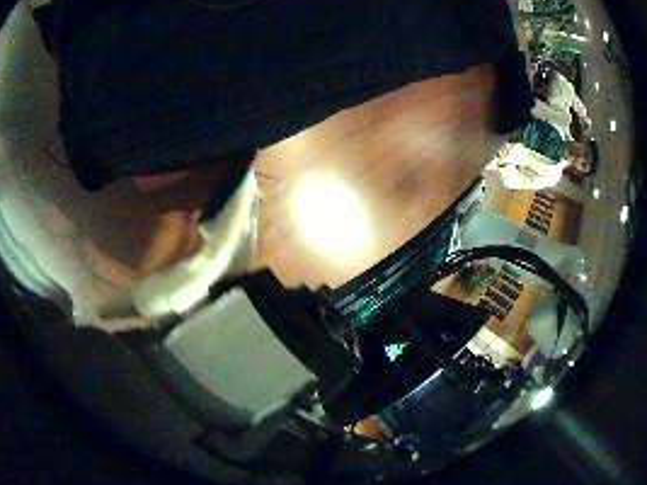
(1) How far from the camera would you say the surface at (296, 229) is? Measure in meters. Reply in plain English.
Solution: From the viewpoint of this photo, the surface at (296, 229) is 0.08 m away.
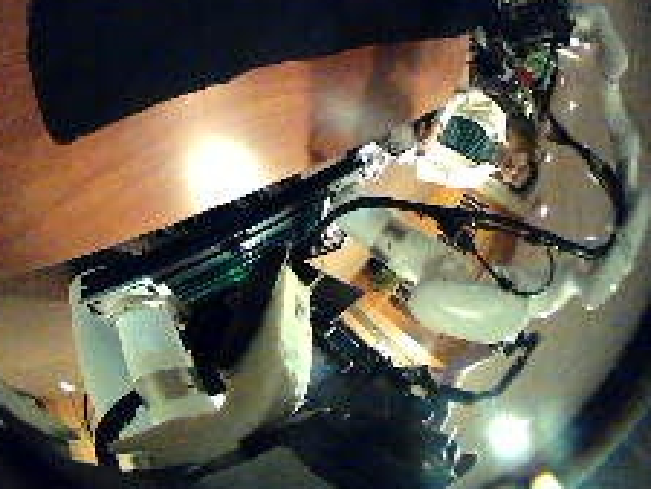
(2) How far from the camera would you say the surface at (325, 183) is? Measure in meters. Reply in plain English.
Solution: From the viewpoint of this photo, the surface at (325, 183) is 0.42 m away.
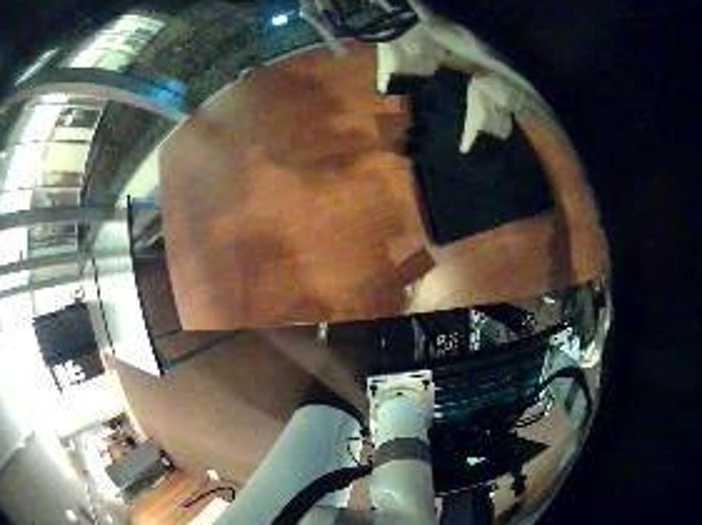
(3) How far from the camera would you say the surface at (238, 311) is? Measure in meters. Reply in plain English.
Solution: From the viewpoint of this photo, the surface at (238, 311) is 0.32 m away.
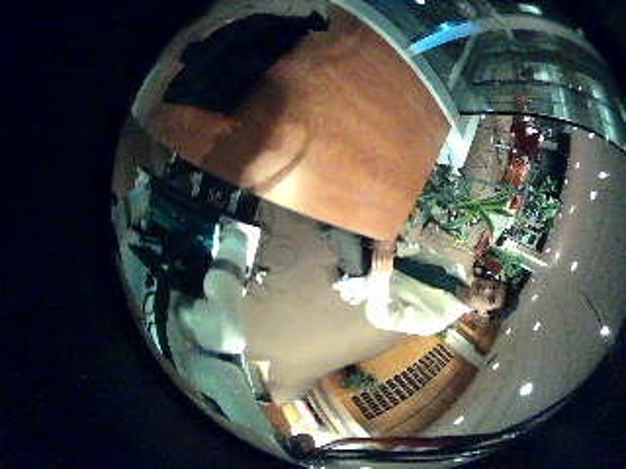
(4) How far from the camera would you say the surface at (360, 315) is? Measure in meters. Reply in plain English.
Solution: From the viewpoint of this photo, the surface at (360, 315) is 1.93 m away.
